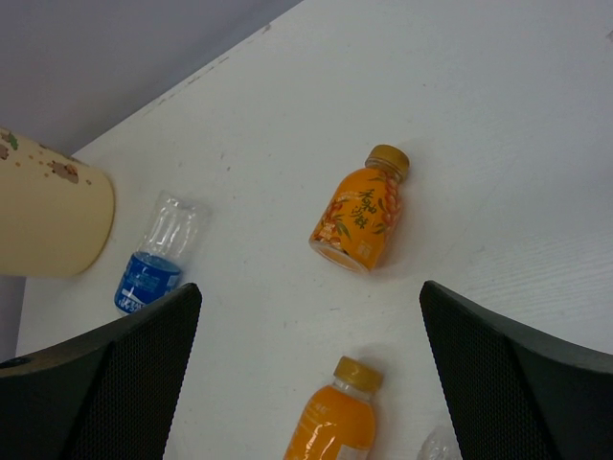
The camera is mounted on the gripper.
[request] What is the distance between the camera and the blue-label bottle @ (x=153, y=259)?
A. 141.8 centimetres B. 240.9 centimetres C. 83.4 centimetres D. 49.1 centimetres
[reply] D.
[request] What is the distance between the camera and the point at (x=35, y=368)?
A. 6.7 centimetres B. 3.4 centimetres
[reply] A.
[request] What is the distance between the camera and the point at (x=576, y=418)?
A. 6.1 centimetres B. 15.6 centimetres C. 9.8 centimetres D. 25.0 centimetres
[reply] A.
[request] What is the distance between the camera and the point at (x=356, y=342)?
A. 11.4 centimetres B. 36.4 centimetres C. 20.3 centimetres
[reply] B.
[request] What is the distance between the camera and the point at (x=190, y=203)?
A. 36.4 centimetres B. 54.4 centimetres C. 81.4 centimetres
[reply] B.
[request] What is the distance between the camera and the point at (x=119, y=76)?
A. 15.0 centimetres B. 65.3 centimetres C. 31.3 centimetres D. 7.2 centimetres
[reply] B.
